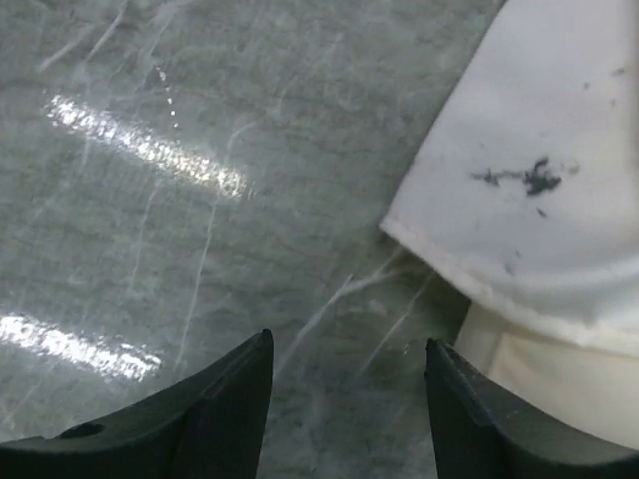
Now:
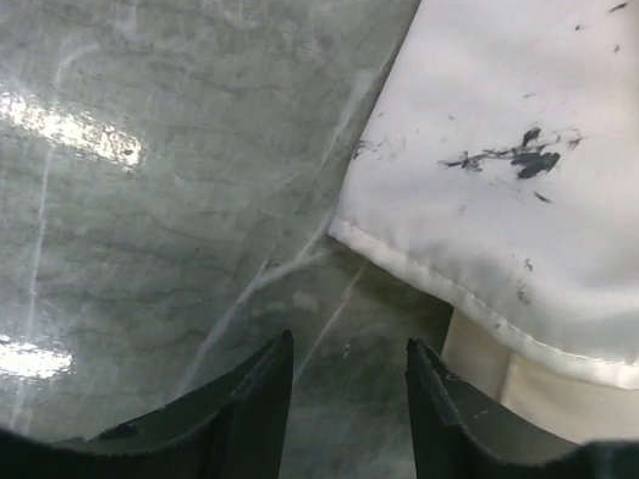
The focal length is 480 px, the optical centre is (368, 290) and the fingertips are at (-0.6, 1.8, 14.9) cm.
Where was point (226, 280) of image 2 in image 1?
[322, 286]
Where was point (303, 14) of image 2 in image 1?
[393, 99]
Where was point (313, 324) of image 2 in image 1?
[382, 326]
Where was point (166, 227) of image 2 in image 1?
[285, 245]
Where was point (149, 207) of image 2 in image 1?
[275, 230]
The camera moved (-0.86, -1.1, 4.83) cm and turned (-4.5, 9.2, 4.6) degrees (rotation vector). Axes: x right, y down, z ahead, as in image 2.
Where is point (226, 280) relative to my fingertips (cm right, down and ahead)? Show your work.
Match in image 1: (322, 286)
Lens distortion: small
With the camera's turn undone = (322, 286) rotated by (4.5, -9.2, -4.6) degrees = (240, 254)
Shift in y = 254 − 280 = -26 px
Pixels from centre = 254 − 290 = -36 px
Depth = (focal length × move down − pixels from centre × move ahead) ÷ shift = (480 × (-1.1) − (-36) × 4.83) ÷ (-26) = (-528 − (-173.88)) ÷ (-26) = -354.12 ÷ (-26) = 13.6 cm
Right of the camera = (x − centre x) × depth ÷ focal length = (226 − 368) × 13.6 ÷ 480 = -4.0 cm
Down from the camera = (y − centre y) × depth ÷ focal length = (280 − 290) × 13.6 ÷ 480 = -0.3 cm
Offset = (right, down, depth) − fingertips = (-4.0, -0.3, 13.6) − (-0.6, 1.8, 14.9) = (-3.4, -2.1, -1.3) cm
Is that point where the fingertips would close? no
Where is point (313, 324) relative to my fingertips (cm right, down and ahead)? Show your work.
Match in image 1: (382, 326)
Lens distortion: small
With the camera's turn undone = (382, 326) rotated by (4.5, -9.2, -4.6) degrees = (306, 290)
Shift in y = 290 − 324 = -34 px
Pixels from centre = 290 − 290 = 0 px
Depth = (focal length × move down − pixels from centre × move ahead) ÷ shift = (480 × (-1.1) − 0 × 4.83) ÷ (-34) = (-528 − 0) ÷ (-34) = -528 ÷ (-34) = 15.5 cm
Right of the camera = (x − centre x) × depth ÷ focal length = (313 − 368) × 15.5 ÷ 480 = -1.8 cm
Down from the camera = (y − centre y) × depth ÷ focal length = (324 − 290) × 15.5 ÷ 480 = 1.1 cm
Offset = (right, down, depth) − fingertips = (-1.8, 1.1, 15.5) − (-0.6, 1.8, 14.9) = (-1.2, -0.7, 0.6) cm
Is that point where the fingertips would close? maybe
